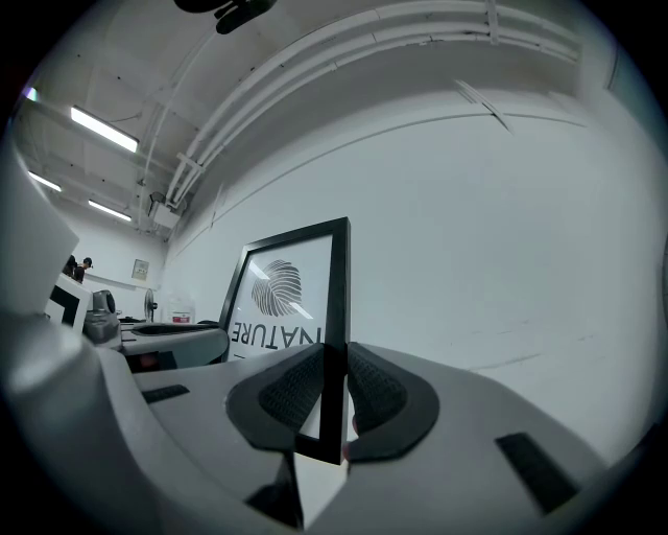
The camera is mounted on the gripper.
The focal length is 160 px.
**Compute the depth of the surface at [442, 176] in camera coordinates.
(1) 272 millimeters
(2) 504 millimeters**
2

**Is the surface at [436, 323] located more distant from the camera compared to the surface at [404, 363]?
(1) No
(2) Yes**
2

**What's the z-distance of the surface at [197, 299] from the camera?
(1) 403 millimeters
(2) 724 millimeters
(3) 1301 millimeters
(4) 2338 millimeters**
3

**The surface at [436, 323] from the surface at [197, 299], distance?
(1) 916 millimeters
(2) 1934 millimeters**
2

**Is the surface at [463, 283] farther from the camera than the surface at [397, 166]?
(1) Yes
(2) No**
2

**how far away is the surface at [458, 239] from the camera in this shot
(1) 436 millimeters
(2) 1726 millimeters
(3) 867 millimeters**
1

